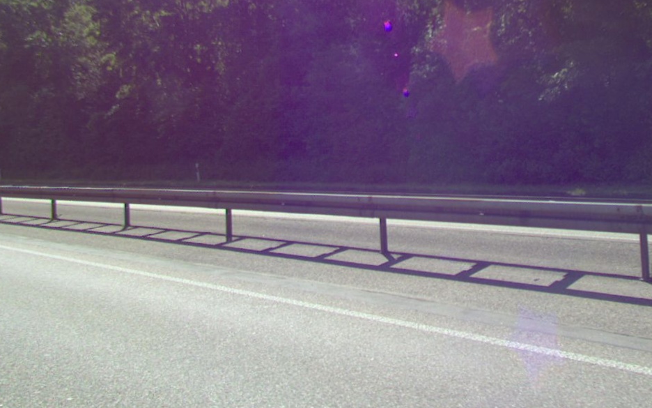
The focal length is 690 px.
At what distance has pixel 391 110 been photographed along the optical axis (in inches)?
1216

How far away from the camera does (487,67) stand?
25961 millimetres

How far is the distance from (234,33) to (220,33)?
3.23ft

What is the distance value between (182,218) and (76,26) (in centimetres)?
4314

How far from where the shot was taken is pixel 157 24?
1935 inches

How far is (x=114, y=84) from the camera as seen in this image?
5488 centimetres

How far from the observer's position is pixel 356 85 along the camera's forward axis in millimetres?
32329

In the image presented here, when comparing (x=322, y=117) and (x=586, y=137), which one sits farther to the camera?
(x=322, y=117)

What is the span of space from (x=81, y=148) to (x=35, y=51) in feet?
65.3

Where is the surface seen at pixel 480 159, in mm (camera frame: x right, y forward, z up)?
(6122, 26879, 1694)

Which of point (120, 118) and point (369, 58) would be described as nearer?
point (369, 58)

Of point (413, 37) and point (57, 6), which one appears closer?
point (413, 37)

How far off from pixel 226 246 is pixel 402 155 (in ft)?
62.9

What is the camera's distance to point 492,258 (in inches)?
359

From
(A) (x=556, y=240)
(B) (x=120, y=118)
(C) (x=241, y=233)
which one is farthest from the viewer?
(B) (x=120, y=118)

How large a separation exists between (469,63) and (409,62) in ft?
17.7

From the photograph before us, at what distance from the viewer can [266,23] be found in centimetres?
4459

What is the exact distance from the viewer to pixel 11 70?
6810 centimetres

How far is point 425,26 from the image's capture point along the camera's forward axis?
104 feet

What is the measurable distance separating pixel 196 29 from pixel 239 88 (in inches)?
179

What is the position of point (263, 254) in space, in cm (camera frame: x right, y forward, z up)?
(-94, 1124, -77)

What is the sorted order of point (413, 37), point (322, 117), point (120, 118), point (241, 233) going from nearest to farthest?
point (241, 233)
point (413, 37)
point (322, 117)
point (120, 118)

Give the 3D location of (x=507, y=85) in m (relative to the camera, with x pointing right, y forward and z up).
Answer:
(6.98, 25.87, 4.41)
